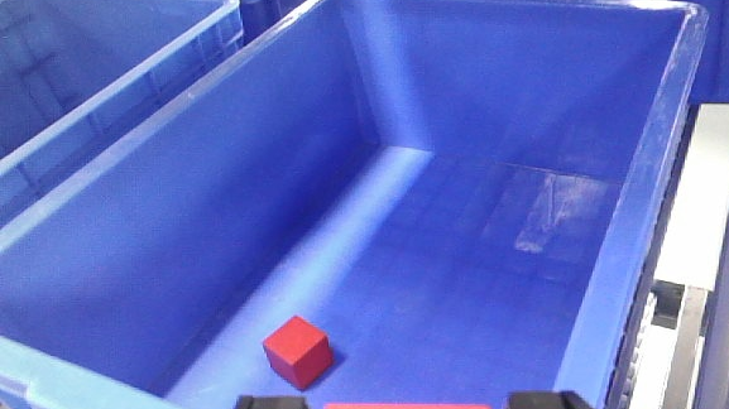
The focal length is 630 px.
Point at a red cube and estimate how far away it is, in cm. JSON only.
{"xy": [298, 350], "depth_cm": 46.1}
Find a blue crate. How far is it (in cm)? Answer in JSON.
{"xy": [96, 56], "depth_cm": 75.6}
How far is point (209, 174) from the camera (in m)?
0.50
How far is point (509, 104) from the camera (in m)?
0.61
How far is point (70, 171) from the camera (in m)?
0.49
